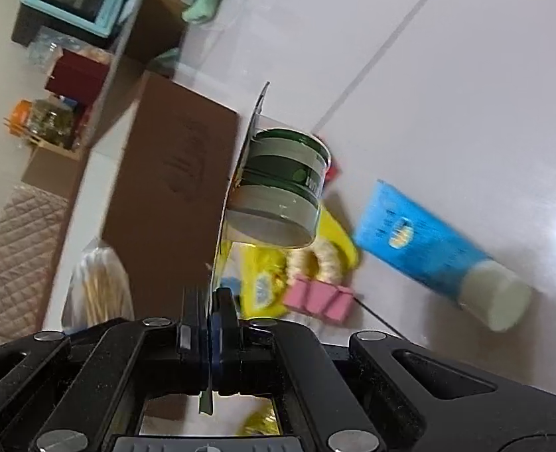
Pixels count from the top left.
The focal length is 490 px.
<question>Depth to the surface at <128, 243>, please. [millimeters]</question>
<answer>444 mm</answer>
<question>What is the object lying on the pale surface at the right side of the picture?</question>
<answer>It is a blue tube with a white cap.</answer>
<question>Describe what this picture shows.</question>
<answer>A black gripper is over a pale tiled surface, with a white and green round container by its thin finger, a blue tube, yellow and pink items, and a brown box nearby.</answer>
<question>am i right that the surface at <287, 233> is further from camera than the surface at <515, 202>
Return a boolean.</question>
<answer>false</answer>
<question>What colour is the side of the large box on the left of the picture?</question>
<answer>It is brown.</answer>
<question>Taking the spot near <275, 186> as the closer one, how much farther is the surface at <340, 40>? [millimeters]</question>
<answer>276 mm</answer>
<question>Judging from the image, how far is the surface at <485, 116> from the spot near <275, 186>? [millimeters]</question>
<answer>181 mm</answer>
